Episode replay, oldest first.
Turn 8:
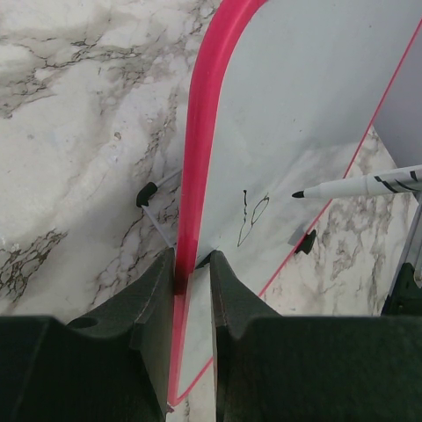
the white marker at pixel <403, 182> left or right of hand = right
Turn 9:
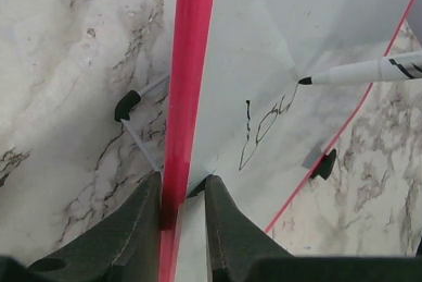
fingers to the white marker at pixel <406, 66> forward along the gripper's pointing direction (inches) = 1.4
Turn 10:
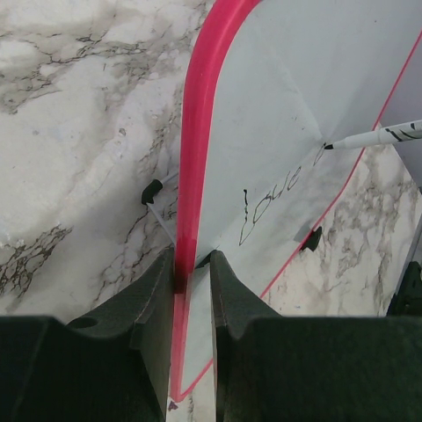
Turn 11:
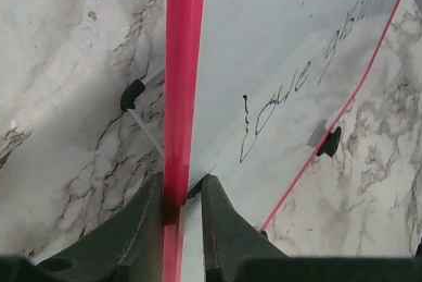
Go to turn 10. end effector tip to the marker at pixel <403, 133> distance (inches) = 5.3
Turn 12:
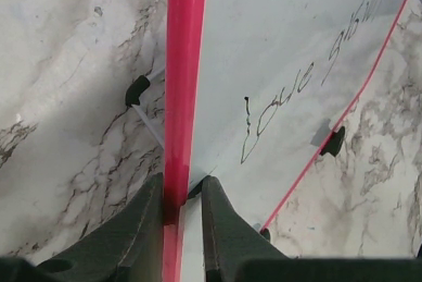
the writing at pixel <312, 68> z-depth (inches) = 8.2
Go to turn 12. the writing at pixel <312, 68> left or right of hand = right
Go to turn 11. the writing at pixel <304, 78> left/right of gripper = right
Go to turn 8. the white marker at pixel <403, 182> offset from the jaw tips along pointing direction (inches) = 0.7
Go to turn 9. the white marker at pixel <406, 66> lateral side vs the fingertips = right
